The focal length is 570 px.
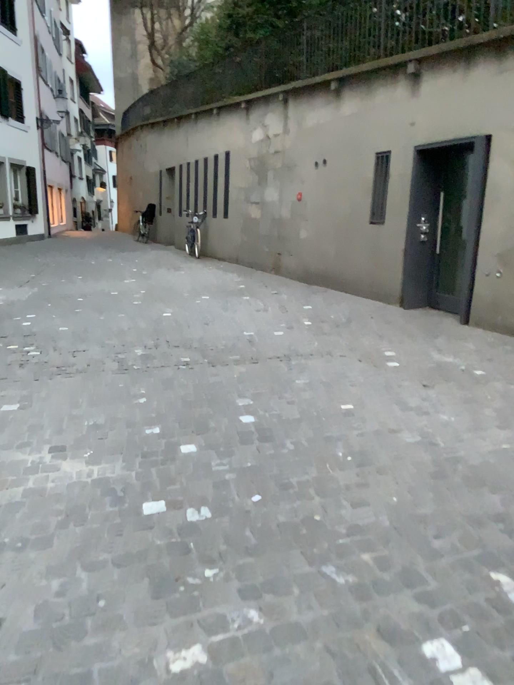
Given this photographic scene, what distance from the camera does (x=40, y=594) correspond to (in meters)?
1.95

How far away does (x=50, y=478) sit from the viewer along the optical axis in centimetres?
279

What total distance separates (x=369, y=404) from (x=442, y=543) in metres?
1.61

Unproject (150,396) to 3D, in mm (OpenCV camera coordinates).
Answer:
(-742, 428, 3959)

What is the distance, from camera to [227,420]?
3.51 metres

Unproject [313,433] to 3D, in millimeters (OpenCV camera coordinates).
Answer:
(334, 574, 3293)

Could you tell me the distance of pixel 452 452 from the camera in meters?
3.01

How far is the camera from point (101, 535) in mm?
2297

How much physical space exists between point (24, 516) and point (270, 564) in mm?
1128

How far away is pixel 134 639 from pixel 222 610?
0.96 feet

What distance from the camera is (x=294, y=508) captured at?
2479 millimetres

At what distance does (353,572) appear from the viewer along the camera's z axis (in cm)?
202

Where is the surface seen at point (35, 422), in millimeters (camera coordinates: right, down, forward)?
(-1371, 545, 3506)

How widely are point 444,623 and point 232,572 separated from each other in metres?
0.73

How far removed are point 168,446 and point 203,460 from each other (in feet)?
0.88

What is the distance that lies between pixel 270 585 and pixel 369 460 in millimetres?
1137

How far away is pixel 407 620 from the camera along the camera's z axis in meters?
1.78

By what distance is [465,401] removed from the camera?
3777 millimetres
